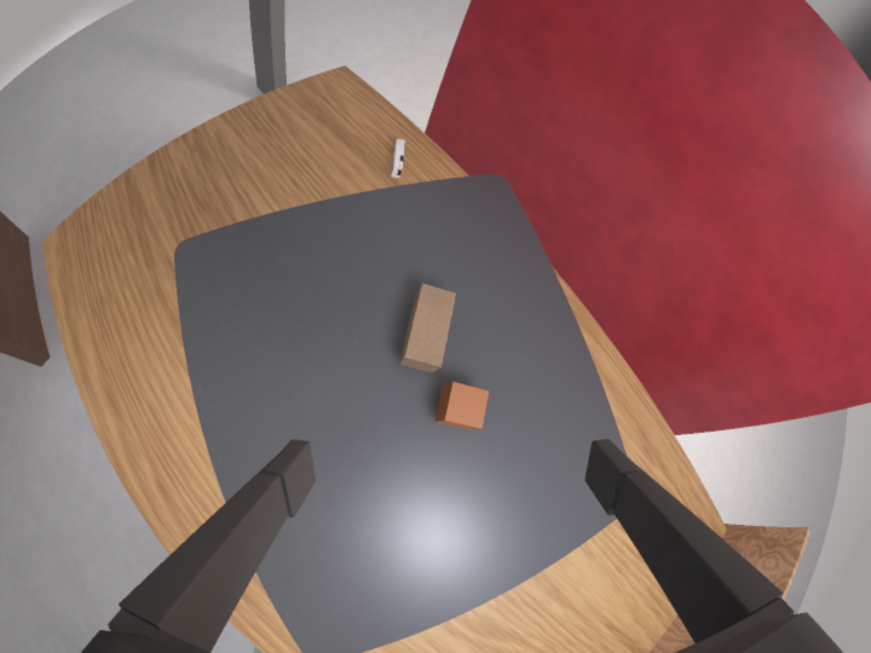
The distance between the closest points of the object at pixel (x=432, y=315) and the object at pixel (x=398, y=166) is 6 inches.
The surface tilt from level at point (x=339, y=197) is 1°.
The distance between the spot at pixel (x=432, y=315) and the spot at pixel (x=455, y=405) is 4 inches.
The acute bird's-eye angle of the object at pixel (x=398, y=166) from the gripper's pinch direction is 90°.
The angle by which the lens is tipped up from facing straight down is 22°.
